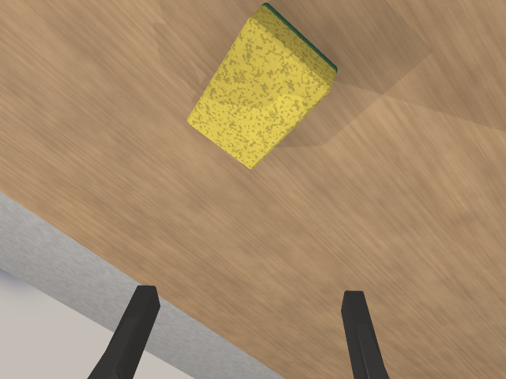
Left or right of the gripper: the spot at pixel (x=449, y=190)? -> Right.
Is the tool tip closer to the spot at pixel (x=77, y=139) or the sponge? -> The sponge.
In the direction the gripper is pointing, how far off is the spot at pixel (x=449, y=190)? (Unit: cm) No need to be exact. -> About 17 cm.
